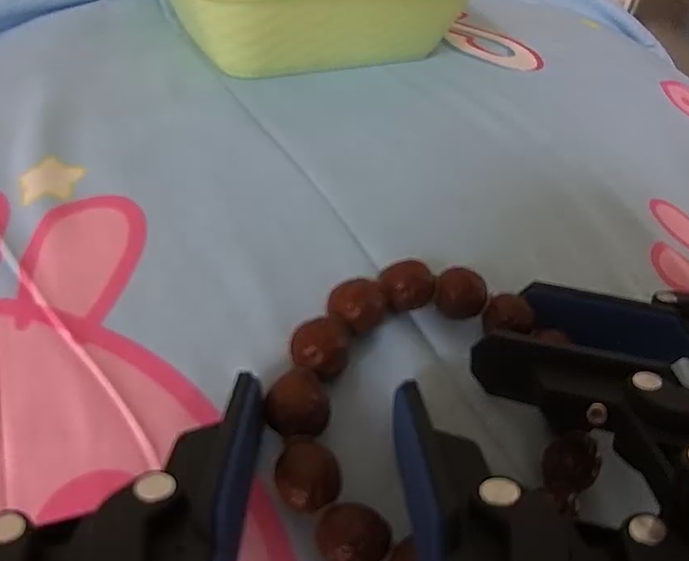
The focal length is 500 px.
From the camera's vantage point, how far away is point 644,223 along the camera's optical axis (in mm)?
208

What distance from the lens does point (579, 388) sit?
10.6 cm

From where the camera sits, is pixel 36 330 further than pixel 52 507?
Yes

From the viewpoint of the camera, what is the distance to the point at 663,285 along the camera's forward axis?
0.601 feet

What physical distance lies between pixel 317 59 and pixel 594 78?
0.212m

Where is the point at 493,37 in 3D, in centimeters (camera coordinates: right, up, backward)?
(11.1, 17.6, -32.6)

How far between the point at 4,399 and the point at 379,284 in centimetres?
11.4

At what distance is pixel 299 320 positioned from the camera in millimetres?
147

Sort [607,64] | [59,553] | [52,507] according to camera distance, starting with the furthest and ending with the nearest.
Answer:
1. [607,64]
2. [52,507]
3. [59,553]

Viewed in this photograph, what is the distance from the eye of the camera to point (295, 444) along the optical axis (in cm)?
11.1

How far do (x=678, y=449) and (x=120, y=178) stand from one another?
0.190m

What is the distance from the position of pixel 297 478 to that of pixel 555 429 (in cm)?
7.8

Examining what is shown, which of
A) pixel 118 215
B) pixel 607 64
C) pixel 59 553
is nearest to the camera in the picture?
pixel 59 553

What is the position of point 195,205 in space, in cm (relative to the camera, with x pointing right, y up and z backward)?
(-5.2, 2.6, -17.0)

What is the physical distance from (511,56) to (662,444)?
0.295 m

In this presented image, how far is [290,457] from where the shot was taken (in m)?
0.108

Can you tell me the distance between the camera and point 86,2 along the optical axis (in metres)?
0.274

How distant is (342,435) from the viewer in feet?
0.413

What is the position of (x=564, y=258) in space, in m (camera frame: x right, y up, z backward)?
(0.085, 0.008, -0.182)

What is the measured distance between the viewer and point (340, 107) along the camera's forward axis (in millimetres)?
226

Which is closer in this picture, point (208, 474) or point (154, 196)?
point (208, 474)

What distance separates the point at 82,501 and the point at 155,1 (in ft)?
1.026
